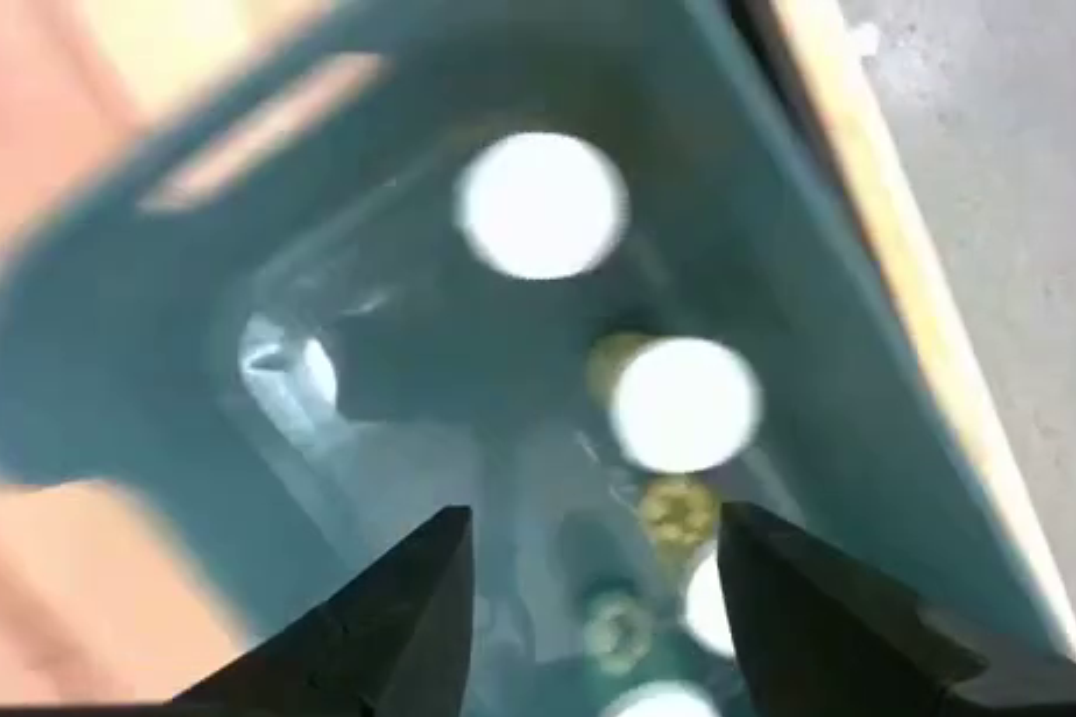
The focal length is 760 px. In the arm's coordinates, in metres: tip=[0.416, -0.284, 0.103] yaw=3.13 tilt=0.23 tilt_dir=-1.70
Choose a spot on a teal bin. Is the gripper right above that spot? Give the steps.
Teal bin: at (262, 352)
Spot straight below the gripper: (569, 435)
Error right in the image ≈ -0.081 m
Error up in the image ≈ 0.022 m
Image right, in the arm's axes = (cos(yaw), sin(yaw)) = (cos(3.13), sin(3.13)) = (-1.000, 0.012)
Image up, in the arm's axes = (-sin(yaw), cos(yaw)) = (-0.012, -1.000)
Move = error right × image right + error up × image up = -0.081 × (-1.000, 0.012) + 0.022 × (-0.012, -1.000) = (0.081, -0.023) m
New position = tip + move = (0.416, -0.284) + (0.081, -0.023) = (0.497, -0.307) m
Distance to move = √(0.081² + (-0.023)²) = 0.084 m
Lined up (within 0.02 m)? 0.084 ≥ 0.02, so no
